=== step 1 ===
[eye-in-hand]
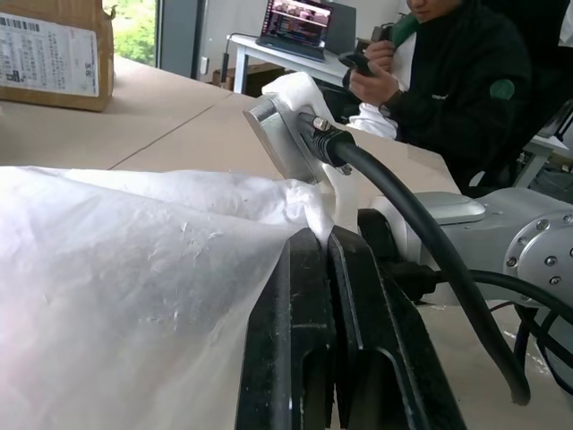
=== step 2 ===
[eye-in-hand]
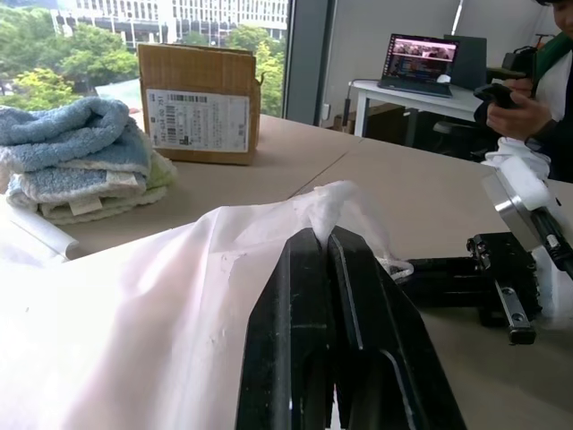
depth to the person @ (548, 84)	95.1 centimetres
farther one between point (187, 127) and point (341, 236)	point (187, 127)
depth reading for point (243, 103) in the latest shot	43.2 centimetres
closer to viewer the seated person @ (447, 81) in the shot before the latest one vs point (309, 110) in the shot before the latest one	point (309, 110) in the shot before the latest one
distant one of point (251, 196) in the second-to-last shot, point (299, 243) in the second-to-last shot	point (251, 196) in the second-to-last shot
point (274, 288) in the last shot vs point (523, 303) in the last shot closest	point (274, 288) in the last shot
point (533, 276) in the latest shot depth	19.1 centimetres
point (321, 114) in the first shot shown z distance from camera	12.4 centimetres
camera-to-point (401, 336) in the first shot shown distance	6.0 centimetres
